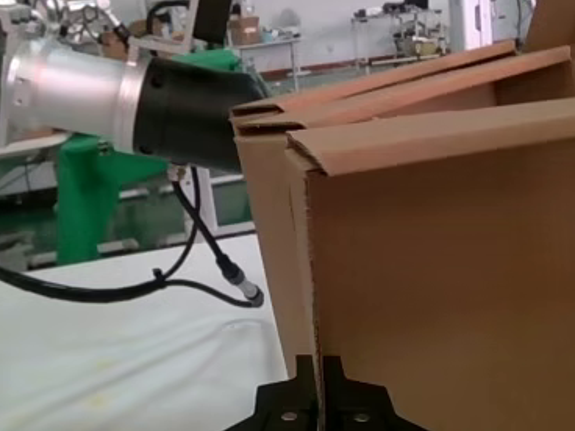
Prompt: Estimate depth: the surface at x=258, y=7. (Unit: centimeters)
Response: Around 458.5 cm.

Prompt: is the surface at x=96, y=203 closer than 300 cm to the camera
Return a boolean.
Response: True

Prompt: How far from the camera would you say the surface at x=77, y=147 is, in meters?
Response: Around 1.317 m.

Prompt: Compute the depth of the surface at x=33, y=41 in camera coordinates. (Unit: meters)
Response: Around 0.360 m.

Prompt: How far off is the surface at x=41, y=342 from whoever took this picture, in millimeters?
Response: Around 544 mm.

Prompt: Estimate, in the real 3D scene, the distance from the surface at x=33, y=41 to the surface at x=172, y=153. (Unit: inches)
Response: Around 4.2 in.

